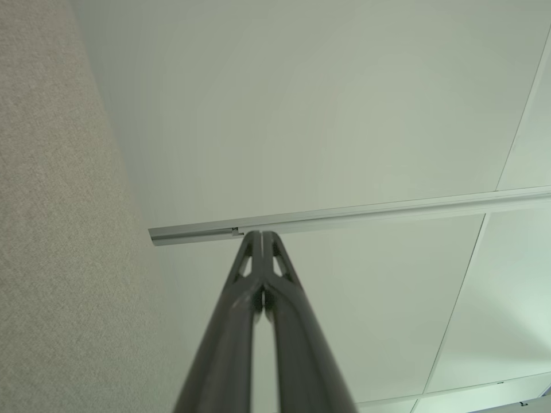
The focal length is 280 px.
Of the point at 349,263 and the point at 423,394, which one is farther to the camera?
the point at 423,394

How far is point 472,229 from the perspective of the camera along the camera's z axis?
874mm

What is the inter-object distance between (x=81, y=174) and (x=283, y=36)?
19.69 inches

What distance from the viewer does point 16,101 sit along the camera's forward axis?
0.20 m

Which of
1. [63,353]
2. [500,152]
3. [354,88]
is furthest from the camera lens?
[500,152]

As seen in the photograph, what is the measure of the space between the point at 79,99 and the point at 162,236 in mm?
551

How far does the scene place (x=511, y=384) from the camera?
4.465 ft

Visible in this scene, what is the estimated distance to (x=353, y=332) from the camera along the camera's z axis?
1057mm

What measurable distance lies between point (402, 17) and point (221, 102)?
1.358 ft

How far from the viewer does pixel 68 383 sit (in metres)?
0.20

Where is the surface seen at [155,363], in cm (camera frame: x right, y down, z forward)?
(-16.5, 21.6, 36.9)

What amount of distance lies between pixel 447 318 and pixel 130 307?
1163mm

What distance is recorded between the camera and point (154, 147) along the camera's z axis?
66.9 centimetres

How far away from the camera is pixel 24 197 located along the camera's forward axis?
0.631 ft

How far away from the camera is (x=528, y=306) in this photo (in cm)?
108.3

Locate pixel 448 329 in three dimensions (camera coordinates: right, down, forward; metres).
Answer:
(0.687, 0.489, 1.097)

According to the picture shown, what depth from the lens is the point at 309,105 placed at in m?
0.66

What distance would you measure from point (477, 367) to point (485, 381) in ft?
0.59

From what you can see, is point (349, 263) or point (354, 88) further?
point (349, 263)

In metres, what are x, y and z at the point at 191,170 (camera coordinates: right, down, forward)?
(-0.209, -0.090, 0.706)

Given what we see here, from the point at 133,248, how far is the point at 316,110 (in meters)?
0.50

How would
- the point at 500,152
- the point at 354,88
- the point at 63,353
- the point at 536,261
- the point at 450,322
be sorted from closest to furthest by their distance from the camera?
the point at 63,353 → the point at 354,88 → the point at 500,152 → the point at 536,261 → the point at 450,322

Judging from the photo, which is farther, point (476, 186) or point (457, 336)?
point (457, 336)
